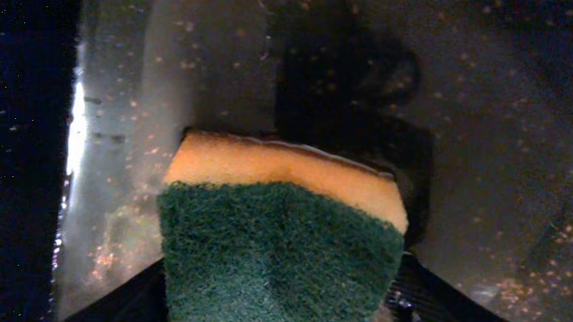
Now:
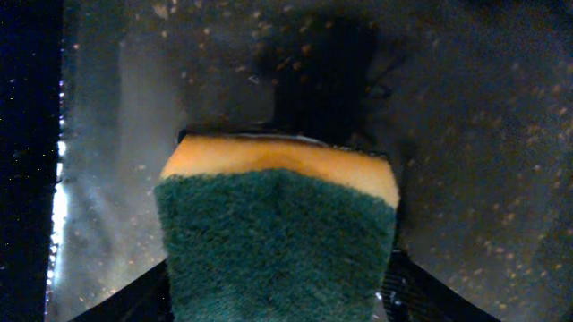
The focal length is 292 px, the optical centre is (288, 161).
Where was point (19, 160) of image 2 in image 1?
moved
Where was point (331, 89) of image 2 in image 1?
moved
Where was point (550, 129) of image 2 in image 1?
out of view
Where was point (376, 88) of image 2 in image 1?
moved
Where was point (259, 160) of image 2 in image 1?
moved
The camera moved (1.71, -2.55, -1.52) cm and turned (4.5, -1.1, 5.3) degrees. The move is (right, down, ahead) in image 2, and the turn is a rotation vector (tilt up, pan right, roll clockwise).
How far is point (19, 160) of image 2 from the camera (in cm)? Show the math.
Same point in image 1: it moved, so can't triangulate
Depth by eye ≈ 7.6 cm
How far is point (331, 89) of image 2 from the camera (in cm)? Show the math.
Same point in image 1: it moved, so can't triangulate
Depth by eye ≈ 7.8 cm
